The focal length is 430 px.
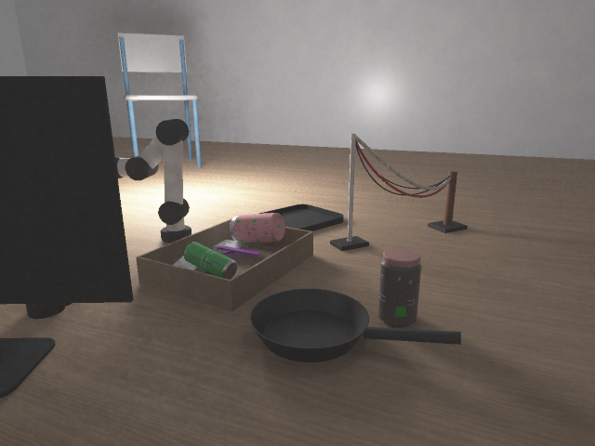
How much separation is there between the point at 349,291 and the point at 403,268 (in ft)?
0.765

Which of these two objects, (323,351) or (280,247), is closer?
(323,351)

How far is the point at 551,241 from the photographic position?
4.616 ft

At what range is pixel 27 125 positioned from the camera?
0.640 m

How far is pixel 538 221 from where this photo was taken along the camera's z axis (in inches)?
63.73

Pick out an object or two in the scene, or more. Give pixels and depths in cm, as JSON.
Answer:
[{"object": "tray", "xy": [308, 216], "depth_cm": 167.9}, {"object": "can", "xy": [210, 260], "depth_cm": 101.4}, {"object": "jar", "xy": [399, 287], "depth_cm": 86.4}]

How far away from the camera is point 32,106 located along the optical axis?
0.632m

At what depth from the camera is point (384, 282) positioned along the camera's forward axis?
0.883m

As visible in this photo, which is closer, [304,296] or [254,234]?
[304,296]

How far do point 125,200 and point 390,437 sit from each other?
1.693 m

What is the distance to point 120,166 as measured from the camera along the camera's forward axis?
137.2 cm

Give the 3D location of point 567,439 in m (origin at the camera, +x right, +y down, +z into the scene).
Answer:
(0.384, 0.308, 0.605)

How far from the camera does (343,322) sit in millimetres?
905

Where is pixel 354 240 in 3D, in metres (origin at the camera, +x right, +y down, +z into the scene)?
(0.185, 0.056, 1.377)

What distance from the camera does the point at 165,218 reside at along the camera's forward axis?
138.3 cm

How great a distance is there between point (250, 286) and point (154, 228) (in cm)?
69.4

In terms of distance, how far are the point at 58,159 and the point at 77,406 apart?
1.276 ft

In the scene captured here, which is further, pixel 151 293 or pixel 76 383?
pixel 151 293
